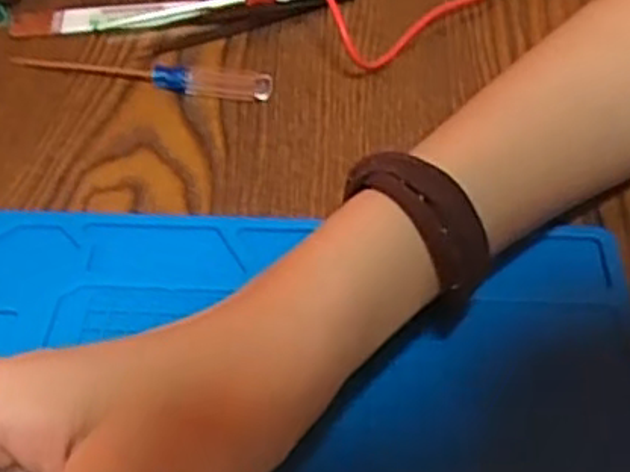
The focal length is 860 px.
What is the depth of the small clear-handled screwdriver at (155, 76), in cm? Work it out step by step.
Opposite edges: (11, 61), (274, 84)
Actual size across the line of sight ~ 11.7 cm
Size in the image = sqrt((274 - 11)**2 + (84 - 61)**2) = 264 px
Depth = focal length * actual size / size in the image = 860 * 11.7 / 264 = 38.1 cm
